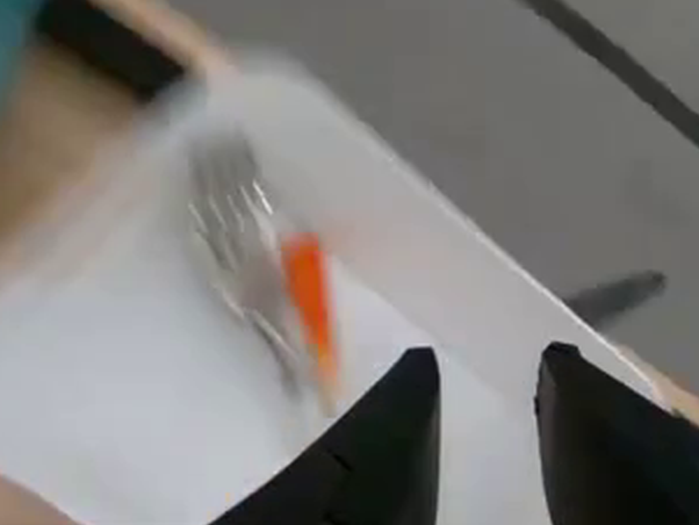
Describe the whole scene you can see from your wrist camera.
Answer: I'm looking at a white tray or bin holding a metal fork and a slim orange object lying beside it, all rather blurred. My two dark gripper fingers reach in from the bottom. Outside the white container there is a grey surface with a dark line across it, a dark grey object sticking out past the edge, and some light brown, black and teal areas in the upper left corner.
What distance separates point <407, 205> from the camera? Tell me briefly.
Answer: Around 25.0 centimetres.
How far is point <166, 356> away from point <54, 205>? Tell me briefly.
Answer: 6.9 centimetres
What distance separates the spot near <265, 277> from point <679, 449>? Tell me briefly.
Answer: Around 22.2 centimetres.
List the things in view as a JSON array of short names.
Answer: ["metal fork", "slim orange object", "white tray or bin", "two dark gripper fingers", "grey surface with a dark line", "dark grey object beyond the white edge", "light brown surface", "black object in the upper left", "teal object in the corner"]
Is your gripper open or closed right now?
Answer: It's open.
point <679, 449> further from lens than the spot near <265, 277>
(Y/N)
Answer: N
